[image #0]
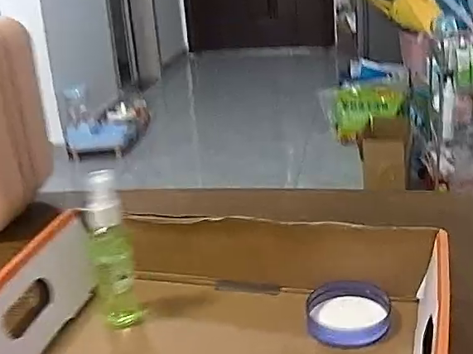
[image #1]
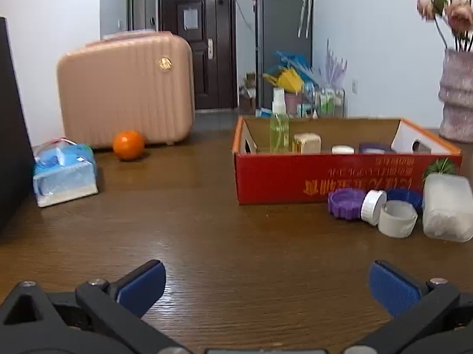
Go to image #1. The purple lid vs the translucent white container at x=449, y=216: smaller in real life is the purple lid.
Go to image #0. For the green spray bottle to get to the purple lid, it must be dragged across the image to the right.
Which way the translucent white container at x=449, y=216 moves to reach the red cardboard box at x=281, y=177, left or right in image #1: left.
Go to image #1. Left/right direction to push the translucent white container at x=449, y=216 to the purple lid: left.
